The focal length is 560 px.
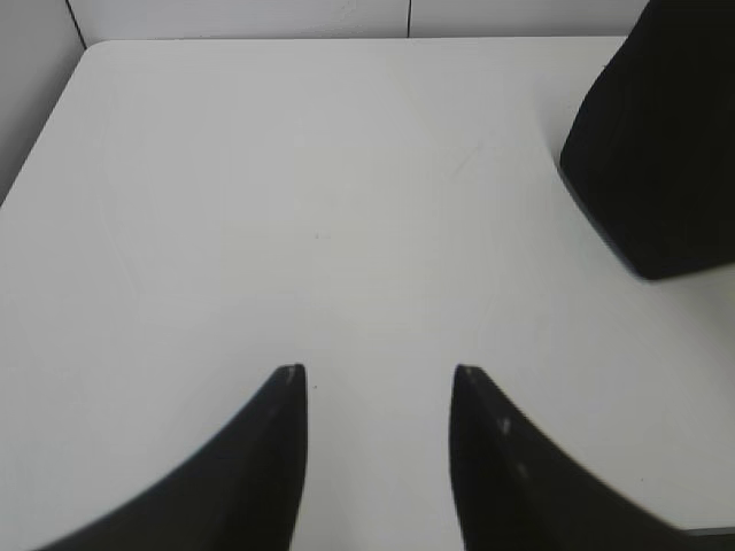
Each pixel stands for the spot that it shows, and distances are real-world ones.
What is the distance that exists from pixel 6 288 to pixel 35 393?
89 millimetres

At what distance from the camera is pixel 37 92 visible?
0.519 metres

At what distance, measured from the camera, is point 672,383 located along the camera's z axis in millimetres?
336

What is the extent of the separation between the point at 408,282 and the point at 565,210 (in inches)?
5.82

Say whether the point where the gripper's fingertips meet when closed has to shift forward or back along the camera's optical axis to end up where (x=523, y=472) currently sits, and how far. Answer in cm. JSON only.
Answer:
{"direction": "back", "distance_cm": 4.2}

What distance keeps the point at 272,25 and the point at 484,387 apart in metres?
0.593

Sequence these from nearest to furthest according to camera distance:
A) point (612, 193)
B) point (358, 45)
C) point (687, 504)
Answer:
point (687, 504) < point (612, 193) < point (358, 45)

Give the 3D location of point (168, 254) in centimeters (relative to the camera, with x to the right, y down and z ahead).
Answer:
(-14.1, -0.4, 39.3)

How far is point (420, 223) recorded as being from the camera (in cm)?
42.3

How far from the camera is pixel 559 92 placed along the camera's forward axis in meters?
0.559

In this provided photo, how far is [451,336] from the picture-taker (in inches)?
13.90

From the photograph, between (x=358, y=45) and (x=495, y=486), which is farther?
(x=358, y=45)

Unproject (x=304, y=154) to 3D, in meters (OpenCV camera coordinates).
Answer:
(-0.056, -0.089, 0.477)

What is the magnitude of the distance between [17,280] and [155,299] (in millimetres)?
93

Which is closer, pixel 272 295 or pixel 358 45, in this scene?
pixel 272 295

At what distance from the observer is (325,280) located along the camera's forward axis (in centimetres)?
38.1

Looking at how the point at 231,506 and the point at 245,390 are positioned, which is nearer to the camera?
the point at 231,506

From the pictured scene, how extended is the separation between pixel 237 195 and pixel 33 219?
0.144 m

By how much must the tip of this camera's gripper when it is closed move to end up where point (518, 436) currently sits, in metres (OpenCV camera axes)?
(0.021, -0.005, -0.032)

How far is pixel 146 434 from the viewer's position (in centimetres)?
30.3

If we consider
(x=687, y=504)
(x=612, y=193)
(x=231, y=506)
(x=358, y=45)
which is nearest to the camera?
(x=231, y=506)

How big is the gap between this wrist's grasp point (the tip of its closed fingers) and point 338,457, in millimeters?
193

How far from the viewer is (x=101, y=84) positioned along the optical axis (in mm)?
540

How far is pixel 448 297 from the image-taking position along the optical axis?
0.375m

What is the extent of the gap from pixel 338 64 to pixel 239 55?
0.103 meters

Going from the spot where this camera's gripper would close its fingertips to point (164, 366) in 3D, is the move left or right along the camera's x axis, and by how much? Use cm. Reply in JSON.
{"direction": "left", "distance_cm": 12.3}

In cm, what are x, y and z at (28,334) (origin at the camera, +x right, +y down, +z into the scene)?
(-20.8, 4.5, 34.4)
